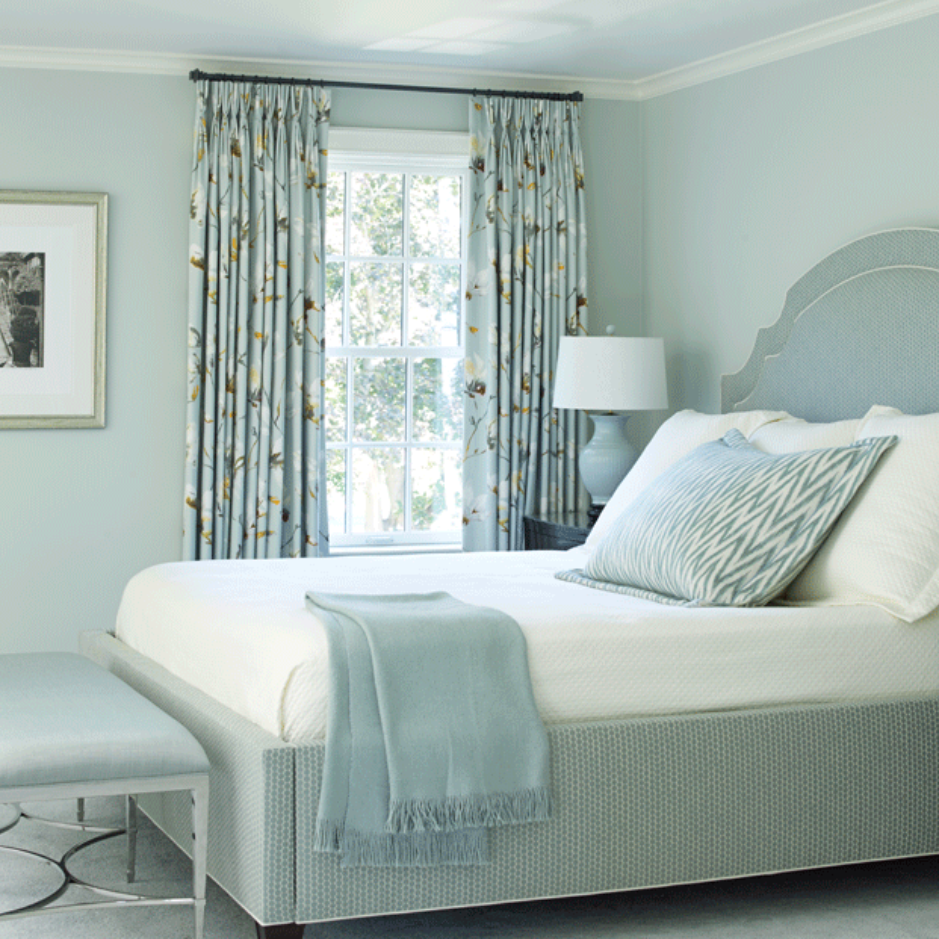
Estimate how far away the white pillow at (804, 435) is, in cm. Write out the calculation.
Endpoints: (748, 439), (861, 425)
Actual size ≈ 31.1 cm
Size in the image = √((861 − 748)² + (439 − 425)²) = 114 px
Focal length ≈ 1490 px
Depth = focal length × actual size ÷ size in the image = 1490 × 31.1 ÷ 114 = 406.5 cm
